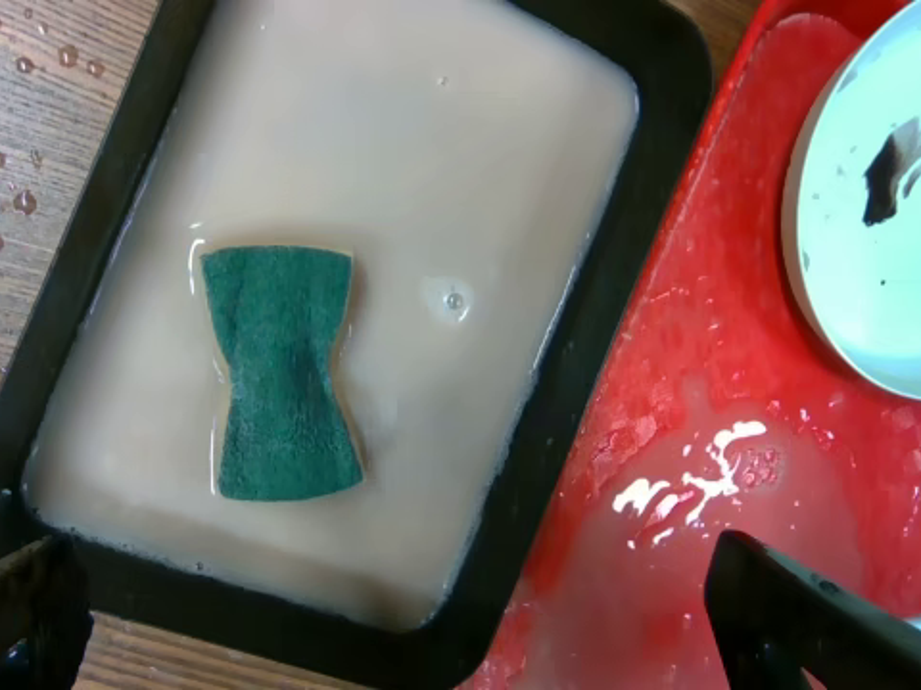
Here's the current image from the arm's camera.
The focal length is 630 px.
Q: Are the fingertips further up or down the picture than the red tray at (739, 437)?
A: down
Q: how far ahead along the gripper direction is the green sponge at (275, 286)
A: 0.147 m
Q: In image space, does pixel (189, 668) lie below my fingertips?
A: yes
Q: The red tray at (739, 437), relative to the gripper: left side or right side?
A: right
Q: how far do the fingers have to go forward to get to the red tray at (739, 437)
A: 0.170 m
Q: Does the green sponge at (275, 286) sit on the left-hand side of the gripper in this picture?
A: yes
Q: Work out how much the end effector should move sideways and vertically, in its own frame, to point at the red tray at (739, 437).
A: right: 0.159 m; down: 0.092 m
